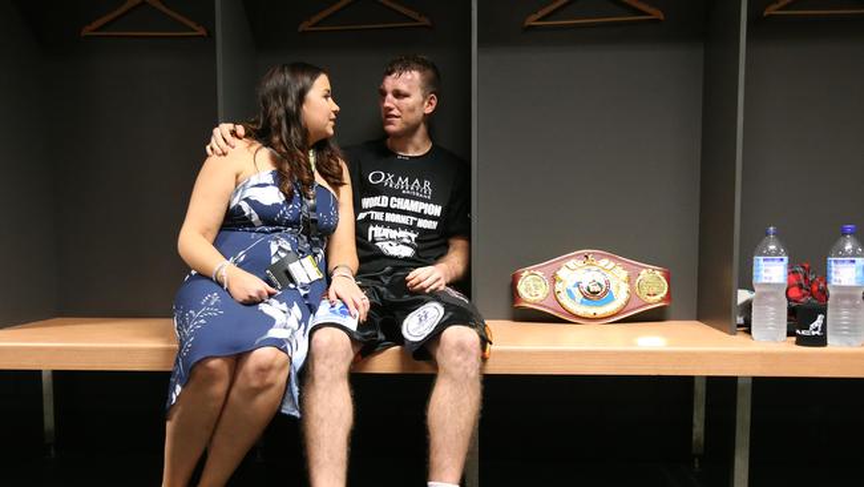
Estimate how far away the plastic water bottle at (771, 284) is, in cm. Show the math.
Endpoints: (771, 226), (768, 341)
Real size ≈ 35.4 cm
Size in pixels = √((771 - 768)² + (341 - 226)²) = 115 px
Focal length ≈ 680 px
Depth = focal length × real size / size in pixels = 680 × 35.4 / 115 = 209.3 cm
